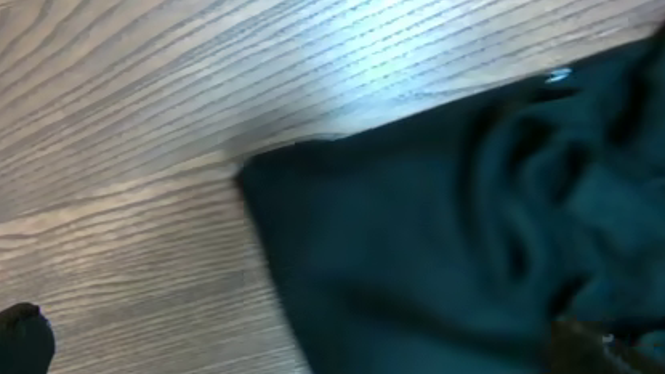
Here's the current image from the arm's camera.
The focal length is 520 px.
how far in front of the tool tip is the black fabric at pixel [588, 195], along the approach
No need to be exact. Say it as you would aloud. Eighteen centimetres.
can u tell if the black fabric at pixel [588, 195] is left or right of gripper Right.
